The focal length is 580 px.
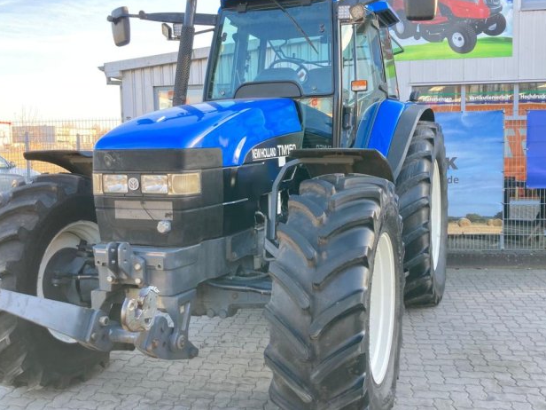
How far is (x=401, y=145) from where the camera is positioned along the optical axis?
4.17 metres

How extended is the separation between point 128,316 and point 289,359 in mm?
735

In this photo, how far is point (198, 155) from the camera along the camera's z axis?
2935 mm

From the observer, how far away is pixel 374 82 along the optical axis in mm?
4539

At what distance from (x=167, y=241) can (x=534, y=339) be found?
293 cm

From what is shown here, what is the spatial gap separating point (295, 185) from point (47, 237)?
1527 mm

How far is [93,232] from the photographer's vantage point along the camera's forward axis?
3.81 meters

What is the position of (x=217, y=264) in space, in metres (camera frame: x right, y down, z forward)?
(-0.30, 0.32, 3.14)

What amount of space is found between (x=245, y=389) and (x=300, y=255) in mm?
1364

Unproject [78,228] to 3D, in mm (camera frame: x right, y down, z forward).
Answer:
(-1240, 149, 3705)

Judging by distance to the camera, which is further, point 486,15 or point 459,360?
point 486,15

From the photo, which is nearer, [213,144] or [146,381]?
[213,144]

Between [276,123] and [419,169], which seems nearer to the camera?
[276,123]

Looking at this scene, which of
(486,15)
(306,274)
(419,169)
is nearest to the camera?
(306,274)

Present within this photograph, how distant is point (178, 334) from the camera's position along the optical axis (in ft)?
9.20

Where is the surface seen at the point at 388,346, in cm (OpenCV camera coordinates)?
(63, 77, 317)

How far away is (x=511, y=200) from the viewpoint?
22.5 feet

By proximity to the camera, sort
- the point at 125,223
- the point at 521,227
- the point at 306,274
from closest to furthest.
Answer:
the point at 306,274
the point at 125,223
the point at 521,227

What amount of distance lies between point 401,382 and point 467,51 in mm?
7379

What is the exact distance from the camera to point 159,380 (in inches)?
147

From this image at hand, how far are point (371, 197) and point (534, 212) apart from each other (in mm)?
4680

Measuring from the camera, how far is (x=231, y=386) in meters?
3.60

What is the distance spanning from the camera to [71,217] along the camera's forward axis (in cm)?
358
